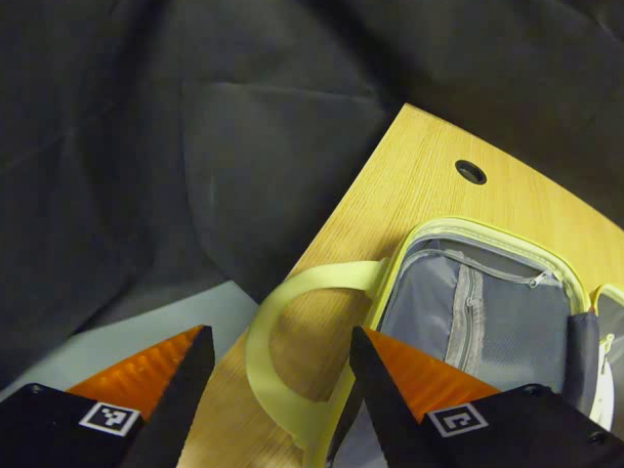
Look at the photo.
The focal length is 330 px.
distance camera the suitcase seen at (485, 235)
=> 11.9 inches.
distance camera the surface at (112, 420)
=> 2.4 inches.
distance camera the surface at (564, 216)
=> 17.5 inches.
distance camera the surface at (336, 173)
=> 25.8 inches.
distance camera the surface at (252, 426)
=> 7.2 inches.
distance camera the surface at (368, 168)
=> 15.4 inches.
